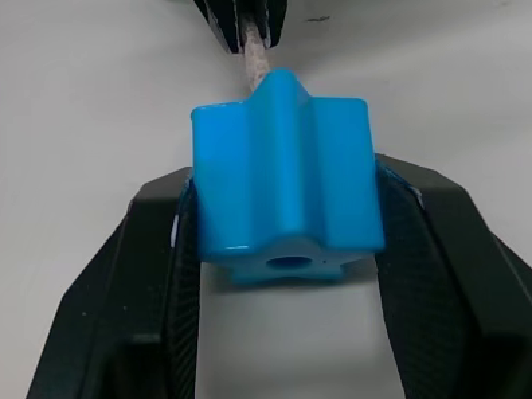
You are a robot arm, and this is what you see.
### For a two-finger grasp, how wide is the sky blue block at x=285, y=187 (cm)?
3.0 cm

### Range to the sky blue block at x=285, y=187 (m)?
0.076 m

